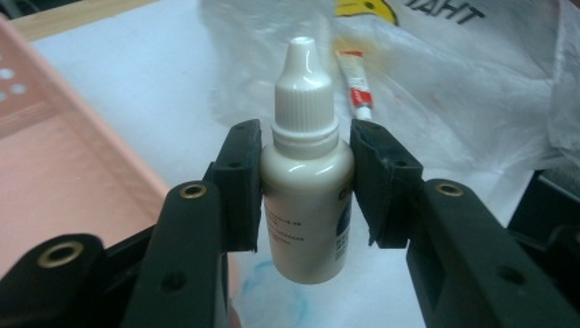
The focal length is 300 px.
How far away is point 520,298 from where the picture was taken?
47 mm

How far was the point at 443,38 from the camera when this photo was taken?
16.61 inches

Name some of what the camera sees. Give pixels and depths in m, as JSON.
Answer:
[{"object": "dropper bottle", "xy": [305, 179], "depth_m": 0.095}]

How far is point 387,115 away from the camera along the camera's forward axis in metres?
0.319

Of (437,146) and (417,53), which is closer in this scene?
(437,146)

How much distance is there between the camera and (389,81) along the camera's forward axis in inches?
13.91

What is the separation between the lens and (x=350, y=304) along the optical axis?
8.13 inches

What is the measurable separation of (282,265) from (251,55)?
11.52 inches

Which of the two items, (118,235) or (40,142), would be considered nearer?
(118,235)

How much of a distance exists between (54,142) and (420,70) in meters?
0.400

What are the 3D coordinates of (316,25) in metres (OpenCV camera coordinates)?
(0.036, -0.188, 0.400)

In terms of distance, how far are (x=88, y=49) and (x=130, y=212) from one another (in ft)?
0.751

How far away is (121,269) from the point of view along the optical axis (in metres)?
0.068

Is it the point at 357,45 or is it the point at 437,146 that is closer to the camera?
the point at 437,146

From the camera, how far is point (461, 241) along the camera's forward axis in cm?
5.9

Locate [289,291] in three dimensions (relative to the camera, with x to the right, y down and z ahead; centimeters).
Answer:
(-0.1, 8.9, 20.8)

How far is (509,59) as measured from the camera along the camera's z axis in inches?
16.10

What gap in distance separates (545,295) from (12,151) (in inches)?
13.49
